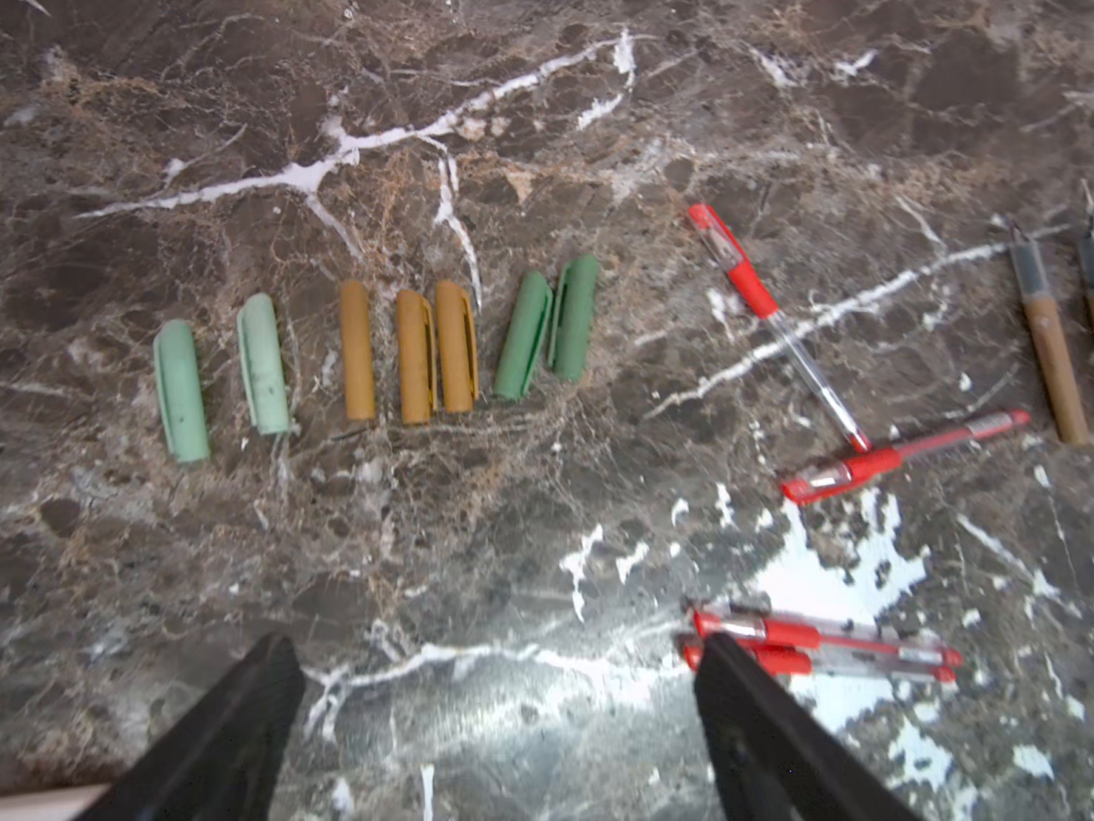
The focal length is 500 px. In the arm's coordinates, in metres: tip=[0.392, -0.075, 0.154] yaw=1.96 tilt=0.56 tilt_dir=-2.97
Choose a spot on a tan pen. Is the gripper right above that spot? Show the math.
Tan pen: pixel (1041, 311)
Where the gripper would land: (454, 511)
Gap right in the image ≈ 0.323 m
Gap up in the image ≈ 0.098 m
Image right, in the arm's axes = (cos(yaw), sin(yaw)) = (cos(1.96), sin(1.96)) = (-0.379, 0.925)
Image up, in the arm's axes = (-sin(yaw), cos(yaw)) = (-0.925, -0.379)
Move = gap right × image right + gap up × image up = 0.323 × (-0.379, 0.925) + 0.098 × (-0.925, -0.379) = (-0.213, 0.262) m
Goal = tip + move = (0.392, -0.075) + (-0.213, 0.262) = (0.179, 0.187) m
Distance to move = √((-0.213)² + 0.262²) = 0.338 m
Lined up (within 0.02 m)? 0.338 ≥ 0.02, so no
